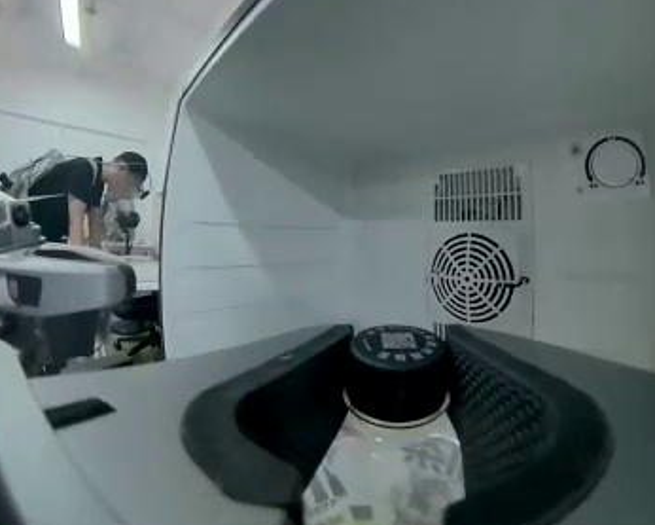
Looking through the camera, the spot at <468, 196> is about 9.4 inches away.
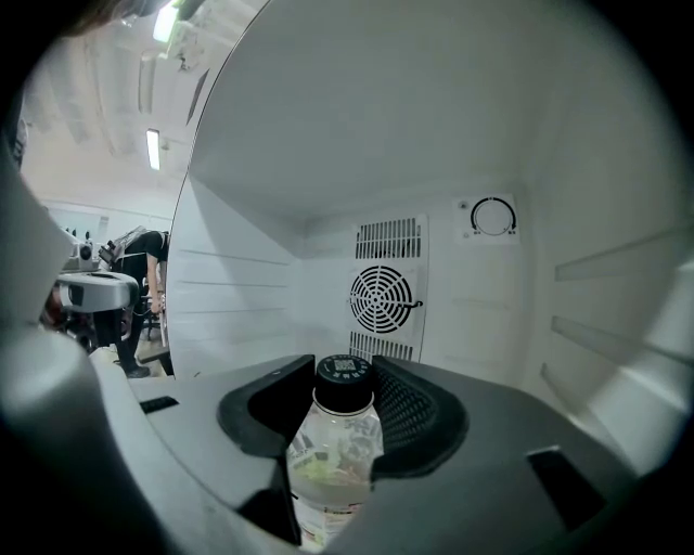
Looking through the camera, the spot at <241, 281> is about 8.8 inches away.
